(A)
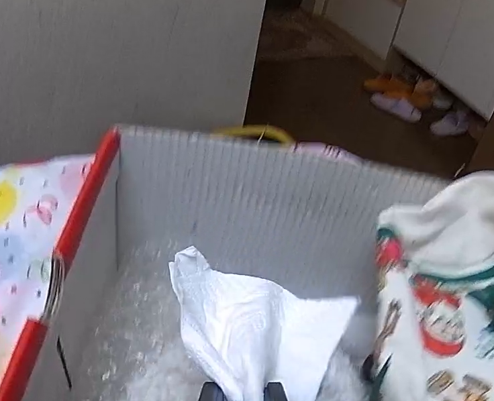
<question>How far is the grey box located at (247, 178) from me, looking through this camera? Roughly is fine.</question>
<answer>around 248 mm</answer>
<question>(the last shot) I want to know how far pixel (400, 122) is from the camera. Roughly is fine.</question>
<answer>around 2116 mm</answer>
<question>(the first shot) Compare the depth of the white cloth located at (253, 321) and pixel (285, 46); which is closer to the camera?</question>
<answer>the white cloth located at (253, 321)</answer>
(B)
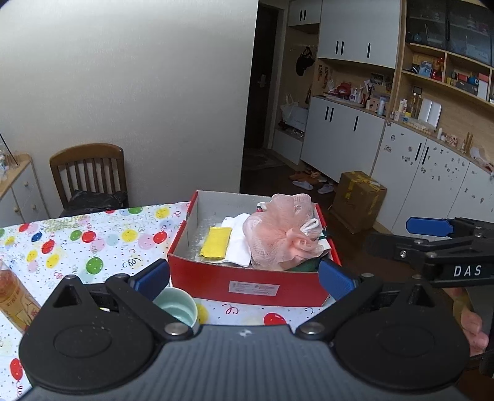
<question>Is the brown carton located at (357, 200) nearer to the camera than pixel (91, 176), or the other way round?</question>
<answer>pixel (91, 176)</answer>
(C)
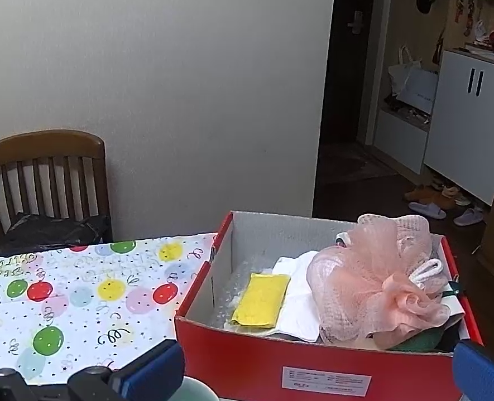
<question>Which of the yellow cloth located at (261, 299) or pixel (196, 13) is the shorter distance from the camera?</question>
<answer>the yellow cloth located at (261, 299)</answer>
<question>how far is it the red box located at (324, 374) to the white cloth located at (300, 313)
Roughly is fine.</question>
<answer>around 62 mm</answer>
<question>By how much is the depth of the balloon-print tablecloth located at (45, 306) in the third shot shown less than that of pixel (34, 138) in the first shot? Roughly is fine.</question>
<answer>559 mm</answer>
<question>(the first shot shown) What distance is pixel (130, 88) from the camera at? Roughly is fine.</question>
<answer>around 1110 mm</answer>
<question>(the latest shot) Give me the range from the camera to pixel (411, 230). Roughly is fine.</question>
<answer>around 362 mm</answer>
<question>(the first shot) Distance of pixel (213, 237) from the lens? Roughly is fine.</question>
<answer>around 272 mm</answer>
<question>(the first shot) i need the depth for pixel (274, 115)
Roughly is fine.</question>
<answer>around 1966 mm</answer>
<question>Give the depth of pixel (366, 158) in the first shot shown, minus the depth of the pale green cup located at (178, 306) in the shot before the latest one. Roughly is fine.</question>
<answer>1516 mm</answer>
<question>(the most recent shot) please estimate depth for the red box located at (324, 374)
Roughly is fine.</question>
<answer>around 339 mm</answer>
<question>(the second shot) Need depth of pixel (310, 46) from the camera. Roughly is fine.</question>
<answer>around 2421 mm</answer>
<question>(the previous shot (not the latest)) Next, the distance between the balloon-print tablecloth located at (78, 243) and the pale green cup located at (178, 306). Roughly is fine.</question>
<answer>around 327 mm</answer>
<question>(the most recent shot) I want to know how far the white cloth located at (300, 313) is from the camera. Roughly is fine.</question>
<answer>around 376 mm</answer>
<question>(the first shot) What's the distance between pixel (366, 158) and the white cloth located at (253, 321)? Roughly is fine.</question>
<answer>around 1765 mm</answer>
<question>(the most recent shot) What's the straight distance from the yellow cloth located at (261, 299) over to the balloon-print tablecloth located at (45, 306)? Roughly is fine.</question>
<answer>around 320 mm</answer>
